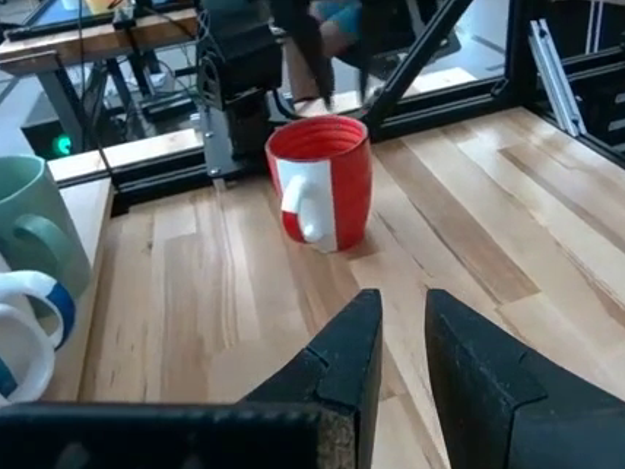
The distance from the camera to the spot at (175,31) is 56 inches.
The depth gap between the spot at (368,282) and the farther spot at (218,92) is 5 inches.
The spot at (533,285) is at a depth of 14 inches.
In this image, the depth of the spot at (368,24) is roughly 13 inches.
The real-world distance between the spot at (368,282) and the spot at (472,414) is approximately 13 inches.
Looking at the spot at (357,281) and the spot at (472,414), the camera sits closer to the spot at (472,414).
